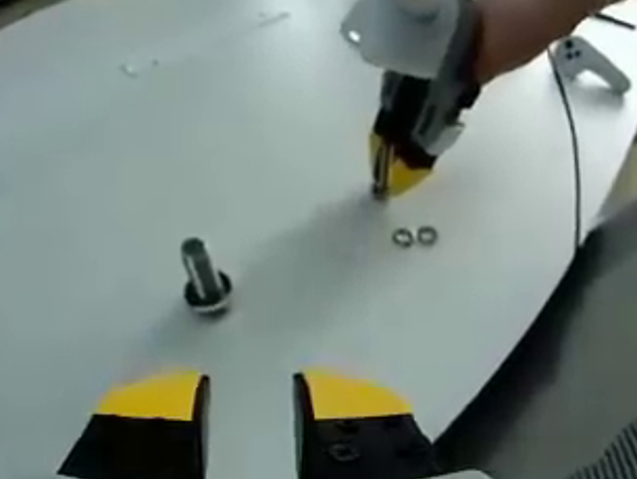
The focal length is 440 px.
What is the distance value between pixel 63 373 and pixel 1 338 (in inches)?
2.97

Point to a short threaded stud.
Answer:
(205, 273)

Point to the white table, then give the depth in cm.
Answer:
(88, 148), 45.6 cm

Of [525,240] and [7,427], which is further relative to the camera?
[525,240]

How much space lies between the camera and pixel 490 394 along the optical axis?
28.4 cm

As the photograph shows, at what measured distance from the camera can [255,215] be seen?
15.35 inches

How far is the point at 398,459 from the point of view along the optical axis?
0.074 m

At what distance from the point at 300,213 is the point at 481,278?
0.549 ft

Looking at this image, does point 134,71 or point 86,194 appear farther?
point 134,71

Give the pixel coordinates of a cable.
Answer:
[575, 153]

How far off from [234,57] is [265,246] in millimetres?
356

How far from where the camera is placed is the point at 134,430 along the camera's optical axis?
81 mm

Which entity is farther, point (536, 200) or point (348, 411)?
point (536, 200)

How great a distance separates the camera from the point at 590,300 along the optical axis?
32.5 centimetres

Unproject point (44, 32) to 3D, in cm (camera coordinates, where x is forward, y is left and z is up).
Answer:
(72.8, 57.3, 43.3)

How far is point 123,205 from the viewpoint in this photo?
397 mm

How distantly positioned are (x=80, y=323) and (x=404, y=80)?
32.8 centimetres

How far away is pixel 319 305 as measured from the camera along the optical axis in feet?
1.090

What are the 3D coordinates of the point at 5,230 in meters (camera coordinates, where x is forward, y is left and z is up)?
(0.372, 0.319, 0.000)

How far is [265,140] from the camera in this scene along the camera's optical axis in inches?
18.08
